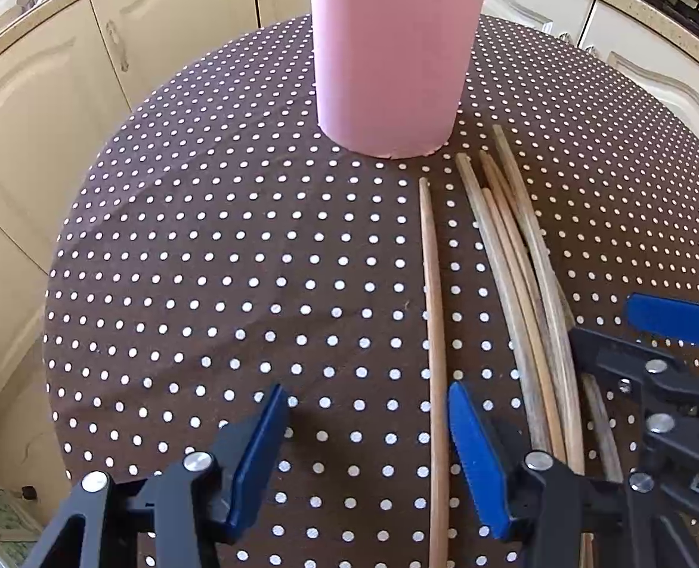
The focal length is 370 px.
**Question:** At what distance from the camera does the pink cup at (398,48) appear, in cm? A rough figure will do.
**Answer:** It's 12 cm away.

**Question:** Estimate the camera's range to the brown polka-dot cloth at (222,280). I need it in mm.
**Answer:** About 147 mm.

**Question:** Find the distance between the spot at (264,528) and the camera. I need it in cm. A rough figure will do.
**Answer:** Depth: 10 cm.

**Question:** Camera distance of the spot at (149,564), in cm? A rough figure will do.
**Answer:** Looks like 9 cm.

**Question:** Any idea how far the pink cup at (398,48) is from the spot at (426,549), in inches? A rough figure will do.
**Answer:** It comes to 7 in.

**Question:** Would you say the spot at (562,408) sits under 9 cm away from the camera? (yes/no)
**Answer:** no

